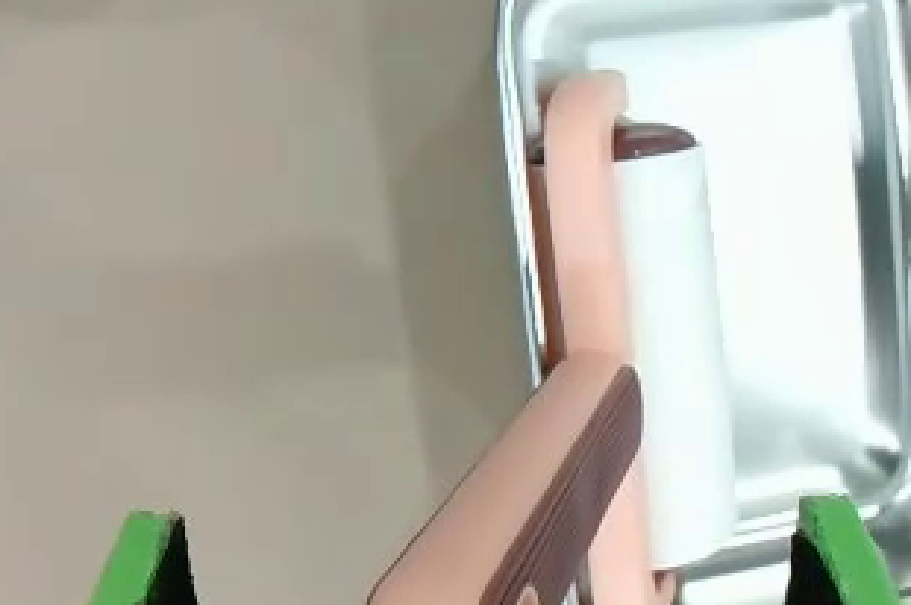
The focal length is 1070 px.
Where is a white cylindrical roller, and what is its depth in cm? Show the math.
Position in the image: (668, 248)
Edges: (657, 128), (699, 560)
Apparent size = √((699 − 657)² + (560 − 128)²) = 434 px
True size ≈ 10.4 cm
Depth = focal length × true size / apparent size = 1070 × 10.4 / 434 = 25.6 cm
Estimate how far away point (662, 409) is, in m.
0.237
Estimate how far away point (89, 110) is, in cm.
26.5
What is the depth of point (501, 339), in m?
0.283
